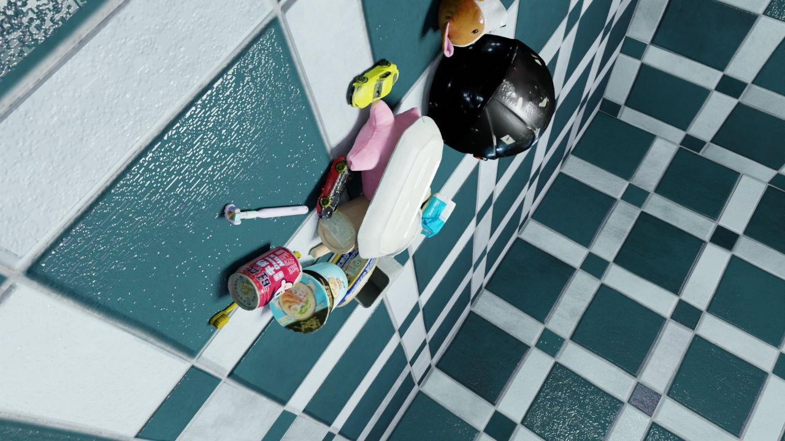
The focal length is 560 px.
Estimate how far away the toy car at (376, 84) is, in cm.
85.9
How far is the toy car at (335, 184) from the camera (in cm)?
90.6
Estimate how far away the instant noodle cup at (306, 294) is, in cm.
97.3
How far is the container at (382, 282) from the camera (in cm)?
118.9
